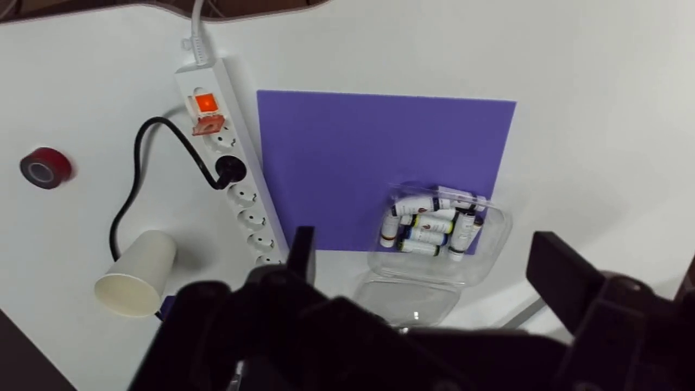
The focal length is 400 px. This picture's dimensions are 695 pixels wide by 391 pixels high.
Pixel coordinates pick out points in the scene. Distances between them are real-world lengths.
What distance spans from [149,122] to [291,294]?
45.0 centimetres

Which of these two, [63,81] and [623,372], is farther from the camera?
[63,81]

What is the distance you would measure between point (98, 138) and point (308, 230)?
0.509 metres

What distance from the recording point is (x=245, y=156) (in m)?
0.505

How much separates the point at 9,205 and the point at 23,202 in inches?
0.93

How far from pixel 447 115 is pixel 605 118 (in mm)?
210

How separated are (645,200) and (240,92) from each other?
0.609m

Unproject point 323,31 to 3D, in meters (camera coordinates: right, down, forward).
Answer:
(-0.030, -0.192, 0.462)

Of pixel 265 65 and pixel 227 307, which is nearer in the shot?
pixel 227 307

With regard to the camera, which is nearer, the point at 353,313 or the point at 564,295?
the point at 353,313

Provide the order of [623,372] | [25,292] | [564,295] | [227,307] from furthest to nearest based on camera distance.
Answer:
1. [25,292]
2. [564,295]
3. [227,307]
4. [623,372]

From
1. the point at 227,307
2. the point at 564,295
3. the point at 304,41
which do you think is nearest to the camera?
the point at 227,307

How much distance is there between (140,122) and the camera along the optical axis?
0.523m

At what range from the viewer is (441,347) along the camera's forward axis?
3.51 inches

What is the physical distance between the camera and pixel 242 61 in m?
0.478

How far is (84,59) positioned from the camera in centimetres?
47.6

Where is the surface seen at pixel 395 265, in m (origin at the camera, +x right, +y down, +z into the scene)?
(0.076, 0.114, 0.660)

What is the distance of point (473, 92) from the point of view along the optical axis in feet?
1.651

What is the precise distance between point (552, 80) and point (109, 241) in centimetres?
67.9

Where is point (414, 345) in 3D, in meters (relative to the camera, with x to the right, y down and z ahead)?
(0.013, 0.030, 0.080)

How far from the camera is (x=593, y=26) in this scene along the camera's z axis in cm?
46.2

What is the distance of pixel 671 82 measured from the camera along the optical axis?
50.0 centimetres

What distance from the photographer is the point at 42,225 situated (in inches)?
24.16
